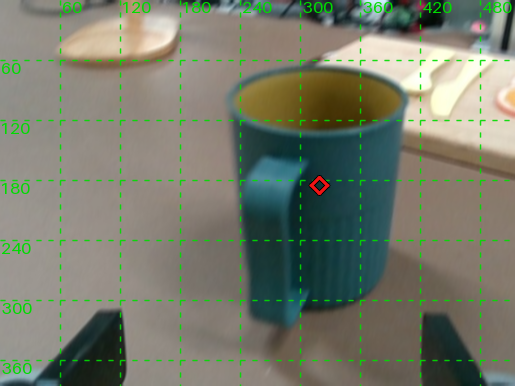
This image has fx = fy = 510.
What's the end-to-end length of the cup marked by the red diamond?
0.120 m

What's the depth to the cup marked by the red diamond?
0.204 m

